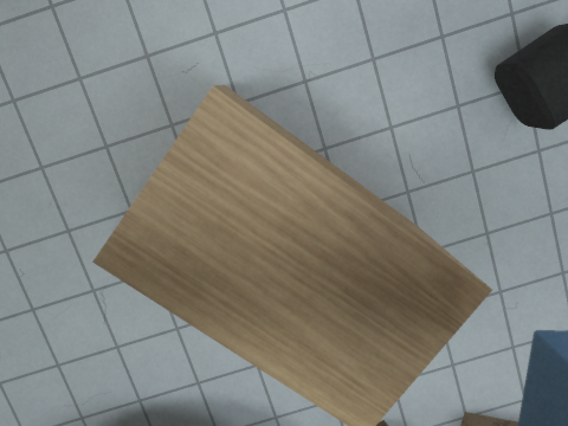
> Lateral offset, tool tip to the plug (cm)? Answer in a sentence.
Centering the tool tip on the plug calls for a sideways translation of 9.2 centimetres to the right.
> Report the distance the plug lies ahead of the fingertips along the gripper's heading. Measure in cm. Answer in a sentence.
Moving straight along its axis, the tool tip reaches the level of the plug after 7.3 centimetres.
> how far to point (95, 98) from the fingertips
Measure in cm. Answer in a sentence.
Point (95, 98) lies roughly 11.9 centimetres from the fingertips.
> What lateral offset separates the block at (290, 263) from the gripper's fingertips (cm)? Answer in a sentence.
The off-center distance of the block at (290, 263) from the gripper centerline is 0.9 centimetres to the right.
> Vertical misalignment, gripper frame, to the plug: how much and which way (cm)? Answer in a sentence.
For the arm to point straight at the plug, its up/down shift in the gripper's own frame is 5.6 centimetres up.
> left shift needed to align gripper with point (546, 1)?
No
